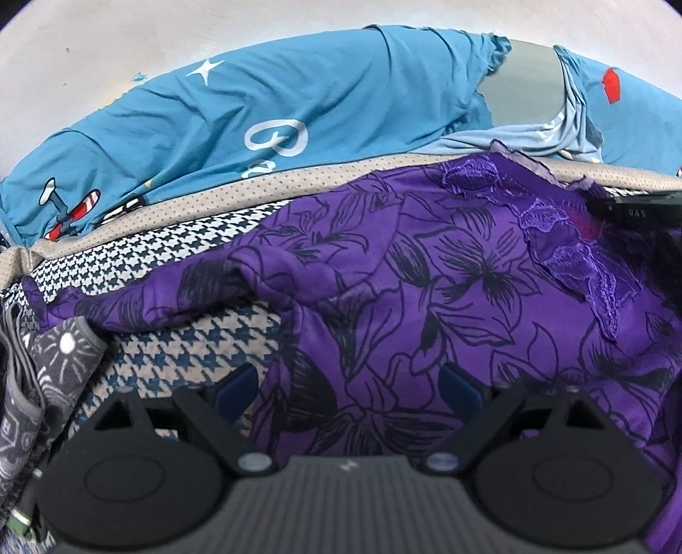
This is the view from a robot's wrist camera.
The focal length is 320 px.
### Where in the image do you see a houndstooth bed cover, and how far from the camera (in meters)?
(x=179, y=350), 0.223 metres

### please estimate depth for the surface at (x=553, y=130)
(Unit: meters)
0.294 metres

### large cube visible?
No

